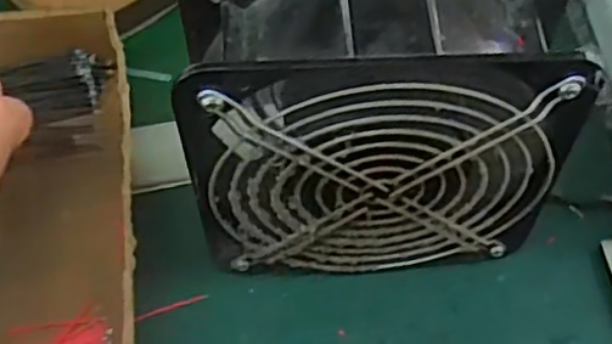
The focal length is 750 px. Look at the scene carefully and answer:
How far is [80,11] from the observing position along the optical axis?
1.339 feet

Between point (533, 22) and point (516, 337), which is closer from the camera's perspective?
point (533, 22)

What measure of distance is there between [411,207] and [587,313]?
111 millimetres

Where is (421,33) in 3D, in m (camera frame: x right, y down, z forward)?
(0.039, -0.046, 0.250)

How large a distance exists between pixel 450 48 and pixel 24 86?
24.7 cm

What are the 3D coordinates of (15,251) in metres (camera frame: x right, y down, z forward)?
(-0.140, 0.038, 0.371)

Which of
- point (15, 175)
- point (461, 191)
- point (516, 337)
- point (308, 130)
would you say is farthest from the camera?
point (15, 175)

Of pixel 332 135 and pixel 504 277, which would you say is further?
pixel 504 277

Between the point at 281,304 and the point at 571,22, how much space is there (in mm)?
267

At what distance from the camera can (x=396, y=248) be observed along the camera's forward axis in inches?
13.52

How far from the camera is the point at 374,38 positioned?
24.8 centimetres

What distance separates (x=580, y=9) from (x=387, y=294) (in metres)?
0.242

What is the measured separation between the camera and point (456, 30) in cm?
25.4

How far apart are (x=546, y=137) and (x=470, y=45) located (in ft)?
0.168

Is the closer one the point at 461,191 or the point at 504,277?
the point at 461,191

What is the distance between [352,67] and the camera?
24.6cm

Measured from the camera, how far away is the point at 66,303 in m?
0.361

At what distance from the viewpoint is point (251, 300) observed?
356mm

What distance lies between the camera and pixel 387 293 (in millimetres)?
359

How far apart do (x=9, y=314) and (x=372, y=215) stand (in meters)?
0.176

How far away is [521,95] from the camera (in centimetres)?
25.7

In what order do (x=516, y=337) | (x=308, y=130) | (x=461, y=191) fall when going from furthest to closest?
(x=516, y=337) > (x=461, y=191) > (x=308, y=130)

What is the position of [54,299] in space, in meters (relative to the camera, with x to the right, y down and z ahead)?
(-0.119, 0.060, 0.362)
